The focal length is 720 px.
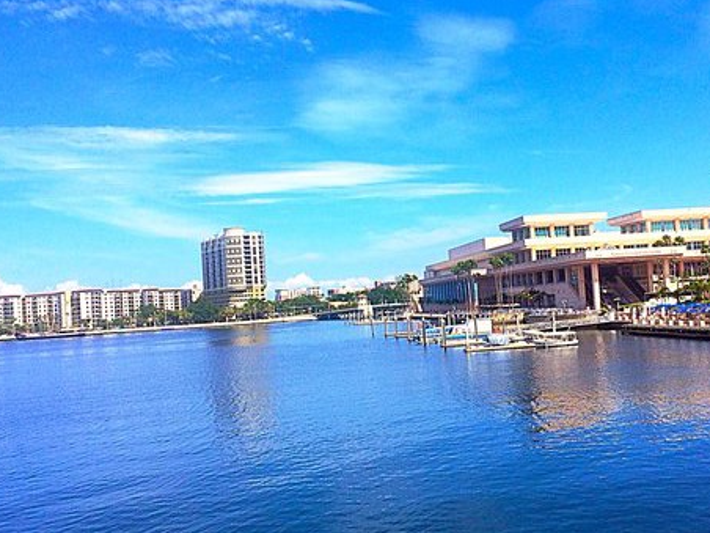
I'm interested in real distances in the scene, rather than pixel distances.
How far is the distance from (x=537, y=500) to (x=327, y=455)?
1166 centimetres

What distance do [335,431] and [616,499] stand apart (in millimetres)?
17826

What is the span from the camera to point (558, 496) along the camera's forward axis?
79.8 ft

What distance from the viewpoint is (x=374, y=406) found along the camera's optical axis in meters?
46.1

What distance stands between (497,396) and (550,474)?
18928 millimetres

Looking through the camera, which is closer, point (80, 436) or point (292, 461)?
point (292, 461)

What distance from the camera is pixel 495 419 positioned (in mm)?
38262

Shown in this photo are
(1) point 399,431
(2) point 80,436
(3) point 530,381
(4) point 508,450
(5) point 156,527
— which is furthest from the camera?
(3) point 530,381

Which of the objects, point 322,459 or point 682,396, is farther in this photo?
point 682,396

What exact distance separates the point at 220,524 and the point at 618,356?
47.4m

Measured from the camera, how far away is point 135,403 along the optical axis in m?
57.6

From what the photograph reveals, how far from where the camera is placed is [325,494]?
26685 mm

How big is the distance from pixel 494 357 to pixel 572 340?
1064cm

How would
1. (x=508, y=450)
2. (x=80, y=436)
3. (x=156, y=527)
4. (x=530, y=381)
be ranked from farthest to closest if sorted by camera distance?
(x=530, y=381)
(x=80, y=436)
(x=508, y=450)
(x=156, y=527)

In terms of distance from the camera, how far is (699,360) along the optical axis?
55.6 meters

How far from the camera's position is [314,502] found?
84.6ft

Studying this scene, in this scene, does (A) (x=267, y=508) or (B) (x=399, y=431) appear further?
(B) (x=399, y=431)

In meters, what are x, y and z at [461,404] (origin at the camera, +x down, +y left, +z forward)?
(8.49, -6.51, 43.85)

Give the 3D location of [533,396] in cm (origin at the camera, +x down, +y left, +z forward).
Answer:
(816, -1115, 4454)

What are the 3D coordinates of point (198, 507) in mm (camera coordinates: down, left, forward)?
(8875, 5759, 26578)

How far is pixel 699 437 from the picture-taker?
3042 centimetres

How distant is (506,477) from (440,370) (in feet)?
124

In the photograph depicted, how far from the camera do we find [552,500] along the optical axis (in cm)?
2388
